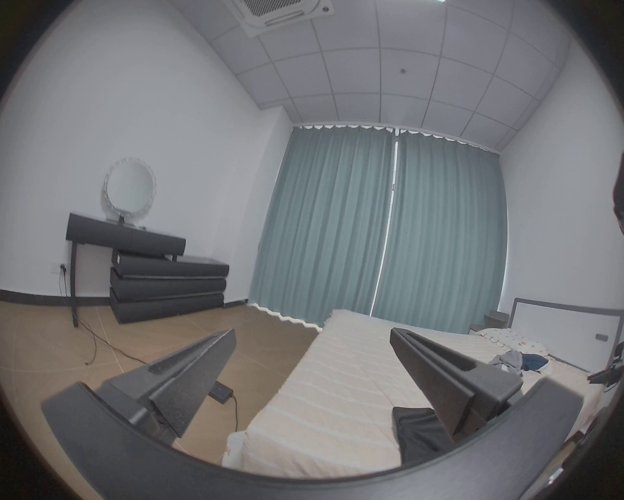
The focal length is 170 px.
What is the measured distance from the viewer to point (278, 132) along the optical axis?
2.132m

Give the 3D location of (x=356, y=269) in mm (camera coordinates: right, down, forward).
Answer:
(540, 223, 1928)

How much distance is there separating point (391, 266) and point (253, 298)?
1.876m

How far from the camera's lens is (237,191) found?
1.998m

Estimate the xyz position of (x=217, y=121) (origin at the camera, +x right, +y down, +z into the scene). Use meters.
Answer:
(-1.107, -1.529, 1.540)

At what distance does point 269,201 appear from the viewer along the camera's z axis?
7.744 ft

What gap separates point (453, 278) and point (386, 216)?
1.090 meters

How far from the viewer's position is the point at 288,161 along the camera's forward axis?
238.2 centimetres

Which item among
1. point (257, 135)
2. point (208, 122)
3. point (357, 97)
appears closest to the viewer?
point (208, 122)

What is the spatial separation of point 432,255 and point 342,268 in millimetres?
1076

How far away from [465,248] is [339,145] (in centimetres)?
214.9

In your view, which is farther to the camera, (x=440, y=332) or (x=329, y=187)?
(x=329, y=187)

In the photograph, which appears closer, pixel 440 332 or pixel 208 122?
pixel 440 332

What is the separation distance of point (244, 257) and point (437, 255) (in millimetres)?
2368

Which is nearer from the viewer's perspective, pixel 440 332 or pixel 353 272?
pixel 440 332

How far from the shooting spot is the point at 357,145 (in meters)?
2.090

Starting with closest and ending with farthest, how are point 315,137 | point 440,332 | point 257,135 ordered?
1. point 440,332
2. point 257,135
3. point 315,137

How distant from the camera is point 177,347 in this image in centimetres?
90.8

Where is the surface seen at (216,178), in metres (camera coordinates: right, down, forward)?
(-1.146, -0.877, 1.797)

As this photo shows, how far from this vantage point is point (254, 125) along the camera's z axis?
82.40 inches

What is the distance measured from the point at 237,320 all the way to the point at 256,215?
1332 millimetres

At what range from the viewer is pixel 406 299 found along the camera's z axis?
5.624 feet

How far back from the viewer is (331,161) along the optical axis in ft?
7.162
